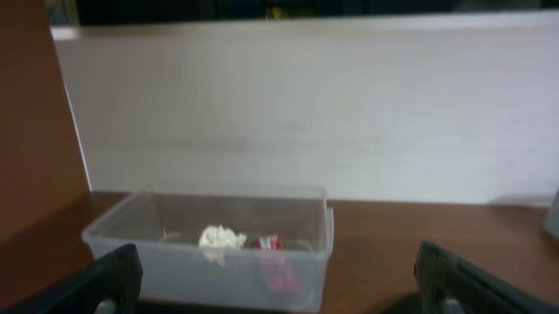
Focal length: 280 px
(1) What's the distance to the surface at <486, 242> from the camera position?
Solution: The camera is 19.4 inches from the surface at <486, 242>.
(2) The surface at <43, 85> is how far from the camera?
Solution: It's roughly 23.0 inches from the lens.
(3) Which sits further from the lens, the surface at <523, 99> or the surface at <206, 302>?
Solution: I think the surface at <523, 99>.
